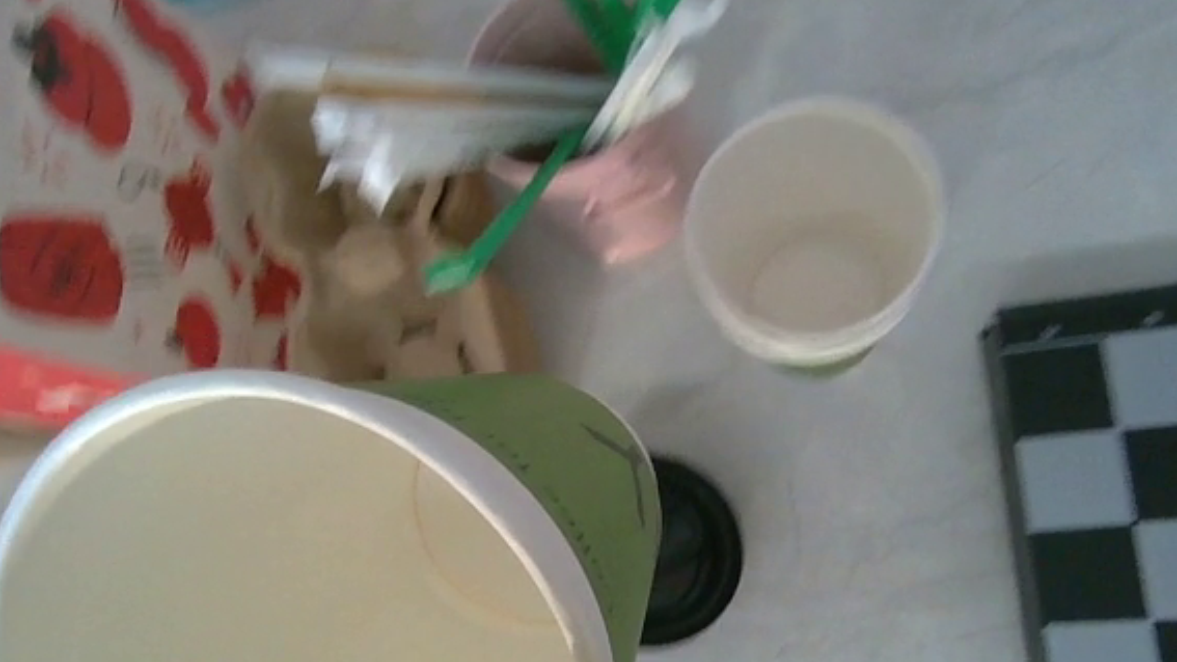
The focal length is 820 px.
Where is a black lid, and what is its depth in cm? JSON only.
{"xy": [698, 567], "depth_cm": 39.5}
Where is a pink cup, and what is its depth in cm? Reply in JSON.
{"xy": [621, 198], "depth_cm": 38.0}
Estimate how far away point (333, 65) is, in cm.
31.3
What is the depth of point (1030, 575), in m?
0.348
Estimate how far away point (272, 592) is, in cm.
14.9
